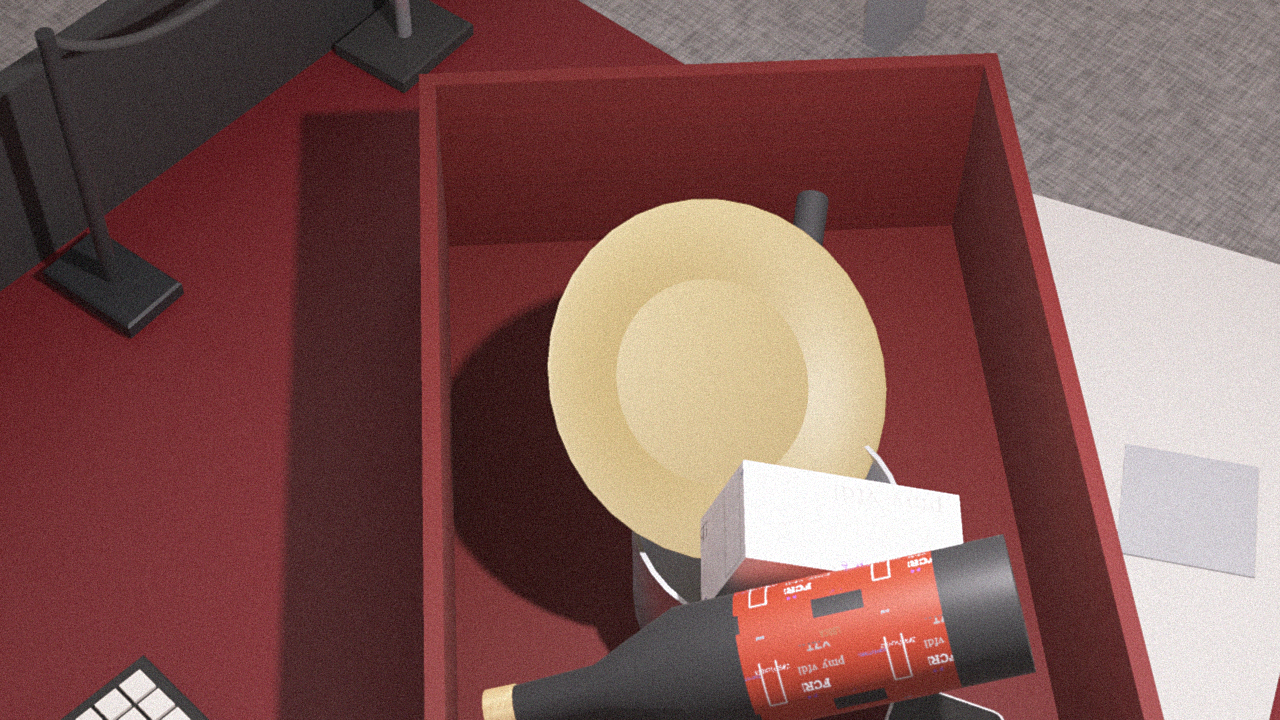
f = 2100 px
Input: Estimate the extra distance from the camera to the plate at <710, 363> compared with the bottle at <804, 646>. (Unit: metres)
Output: Roughly 0.21 m.
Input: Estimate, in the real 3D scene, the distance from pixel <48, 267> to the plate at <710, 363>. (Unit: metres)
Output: Roughly 0.52 m.
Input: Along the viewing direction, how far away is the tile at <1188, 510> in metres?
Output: Roughly 1.43 m.
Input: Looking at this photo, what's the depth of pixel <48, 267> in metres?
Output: Roughly 1.53 m.
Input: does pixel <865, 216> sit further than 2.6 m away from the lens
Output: No.
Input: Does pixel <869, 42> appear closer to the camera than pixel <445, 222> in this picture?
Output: No.
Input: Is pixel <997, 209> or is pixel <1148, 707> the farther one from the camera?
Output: Pixel <997, 209>.
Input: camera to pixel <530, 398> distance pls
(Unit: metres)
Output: Roughly 1.48 m.
